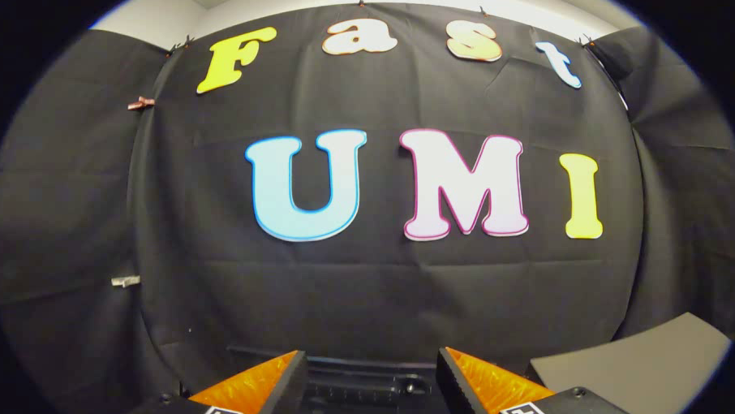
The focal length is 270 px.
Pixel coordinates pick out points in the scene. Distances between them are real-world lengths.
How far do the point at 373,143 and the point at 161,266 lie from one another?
0.800 metres

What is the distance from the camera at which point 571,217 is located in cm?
64.4

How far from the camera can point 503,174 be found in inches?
26.53

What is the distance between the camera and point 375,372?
0.272 metres

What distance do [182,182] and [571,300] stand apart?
1.311m

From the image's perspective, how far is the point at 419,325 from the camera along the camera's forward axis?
63.5 cm

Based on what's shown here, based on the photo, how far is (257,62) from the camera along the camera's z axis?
0.737 metres

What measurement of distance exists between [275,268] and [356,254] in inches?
8.87

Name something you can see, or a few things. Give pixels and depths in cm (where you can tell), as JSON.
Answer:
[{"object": "lid", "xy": [367, 392], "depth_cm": 25.9}, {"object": "black cloth", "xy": [367, 291], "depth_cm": 65.2}, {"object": "grey worktop", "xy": [630, 368]}]

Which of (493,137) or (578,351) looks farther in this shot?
(493,137)

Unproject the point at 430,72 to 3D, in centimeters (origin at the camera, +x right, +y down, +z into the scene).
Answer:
(18.7, -48.7, 71.4)

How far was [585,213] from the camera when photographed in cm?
63.9

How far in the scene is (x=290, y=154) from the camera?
27.47 inches

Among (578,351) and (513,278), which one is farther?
(513,278)

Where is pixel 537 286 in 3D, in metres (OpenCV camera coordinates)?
(0.497, 0.245, 0.627)

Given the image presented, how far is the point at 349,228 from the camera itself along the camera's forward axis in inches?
26.54

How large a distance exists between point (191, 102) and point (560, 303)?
1.450 meters
